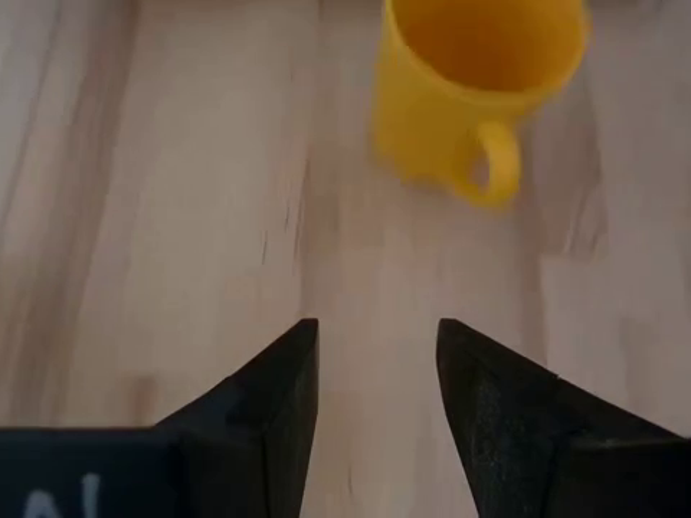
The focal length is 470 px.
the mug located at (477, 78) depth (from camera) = 9.8 inches
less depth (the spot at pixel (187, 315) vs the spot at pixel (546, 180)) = the spot at pixel (187, 315)
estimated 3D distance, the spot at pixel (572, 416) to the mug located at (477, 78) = 8.8 inches
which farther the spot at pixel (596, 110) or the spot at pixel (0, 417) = the spot at pixel (596, 110)
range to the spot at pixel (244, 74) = 11.4 inches
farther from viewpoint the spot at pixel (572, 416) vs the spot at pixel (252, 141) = the spot at pixel (252, 141)
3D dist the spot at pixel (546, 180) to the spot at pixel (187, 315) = 9.0 inches
